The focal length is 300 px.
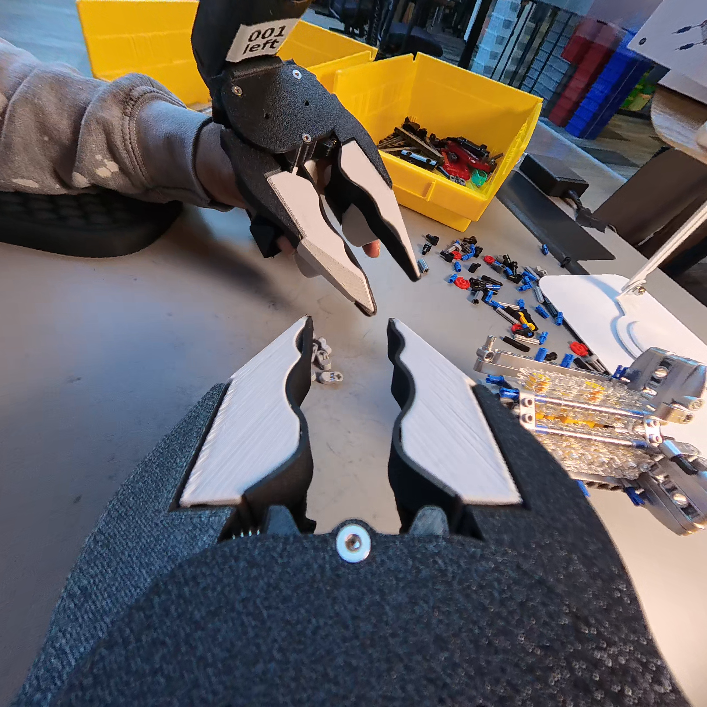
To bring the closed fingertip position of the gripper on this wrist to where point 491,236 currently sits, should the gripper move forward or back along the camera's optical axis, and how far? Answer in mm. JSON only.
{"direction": "forward", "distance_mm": 231}

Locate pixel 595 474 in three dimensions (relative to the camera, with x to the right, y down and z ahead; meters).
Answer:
(0.131, 0.066, 0.161)

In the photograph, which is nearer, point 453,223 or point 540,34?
point 453,223

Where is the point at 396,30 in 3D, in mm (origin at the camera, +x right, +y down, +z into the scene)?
(328, -2471, 2270)

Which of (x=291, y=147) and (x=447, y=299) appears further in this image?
(x=447, y=299)

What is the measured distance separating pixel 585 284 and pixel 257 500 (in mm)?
429

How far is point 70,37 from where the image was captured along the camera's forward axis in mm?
2170

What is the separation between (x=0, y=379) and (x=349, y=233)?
24.2 centimetres

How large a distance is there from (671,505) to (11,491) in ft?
1.062

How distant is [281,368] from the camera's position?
0.332 ft

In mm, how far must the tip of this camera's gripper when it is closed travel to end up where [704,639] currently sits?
260

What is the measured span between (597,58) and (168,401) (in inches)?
219.13

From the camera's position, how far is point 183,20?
1.188ft

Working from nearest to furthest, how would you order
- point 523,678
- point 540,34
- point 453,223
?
point 523,678
point 453,223
point 540,34

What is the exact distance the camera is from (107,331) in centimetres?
20.1

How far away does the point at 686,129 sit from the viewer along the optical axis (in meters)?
0.230

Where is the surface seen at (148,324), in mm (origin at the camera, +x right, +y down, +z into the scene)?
(-145, -21, 211)

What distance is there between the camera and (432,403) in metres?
0.087

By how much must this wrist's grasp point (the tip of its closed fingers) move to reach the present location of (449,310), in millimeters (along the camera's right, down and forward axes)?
(92, -26, 131)

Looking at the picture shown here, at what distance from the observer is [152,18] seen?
1.096 feet

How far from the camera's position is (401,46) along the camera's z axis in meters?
2.276

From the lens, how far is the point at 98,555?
5.4cm

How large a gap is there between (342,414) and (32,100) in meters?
0.298

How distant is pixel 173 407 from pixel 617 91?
213.35 inches

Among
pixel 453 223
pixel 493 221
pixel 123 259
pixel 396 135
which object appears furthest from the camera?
pixel 396 135

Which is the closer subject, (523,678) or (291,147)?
(523,678)

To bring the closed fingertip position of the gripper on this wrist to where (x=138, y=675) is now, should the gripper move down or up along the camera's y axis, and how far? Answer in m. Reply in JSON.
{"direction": "down", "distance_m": 0.056}
